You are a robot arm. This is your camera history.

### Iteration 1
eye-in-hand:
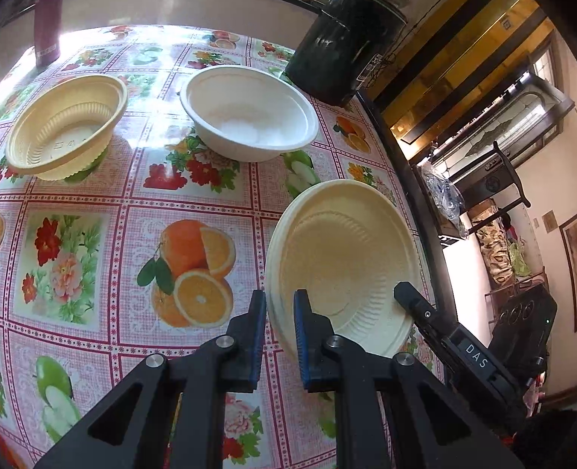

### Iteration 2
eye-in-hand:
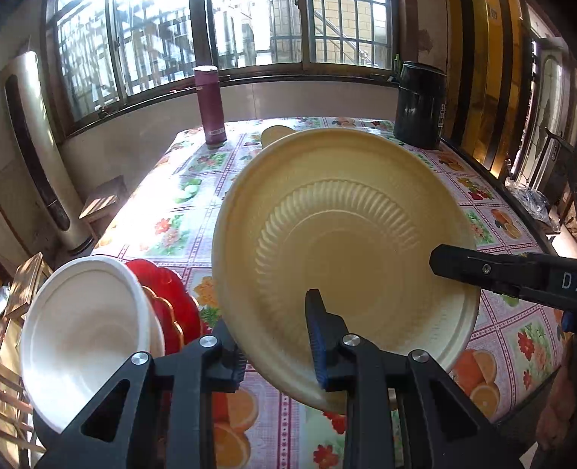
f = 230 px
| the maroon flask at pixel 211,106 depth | 51.5 centimetres |
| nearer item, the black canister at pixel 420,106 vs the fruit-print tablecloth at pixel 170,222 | the fruit-print tablecloth |
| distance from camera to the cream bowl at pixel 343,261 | 13.6 centimetres |
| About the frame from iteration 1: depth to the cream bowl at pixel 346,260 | 19.8 centimetres |
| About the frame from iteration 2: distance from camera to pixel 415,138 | 53.2 centimetres |
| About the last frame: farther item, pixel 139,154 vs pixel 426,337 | pixel 139,154 |
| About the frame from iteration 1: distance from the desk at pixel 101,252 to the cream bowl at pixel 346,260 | 20.7 centimetres |
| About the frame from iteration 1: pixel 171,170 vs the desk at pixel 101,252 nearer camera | the desk at pixel 101,252 |
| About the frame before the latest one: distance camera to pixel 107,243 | 14.6 centimetres |
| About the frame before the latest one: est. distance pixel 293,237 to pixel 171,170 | 13.7 centimetres |
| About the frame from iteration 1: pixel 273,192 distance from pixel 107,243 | 17.0 centimetres |
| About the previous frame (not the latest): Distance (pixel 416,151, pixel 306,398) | 164.9 centimetres |
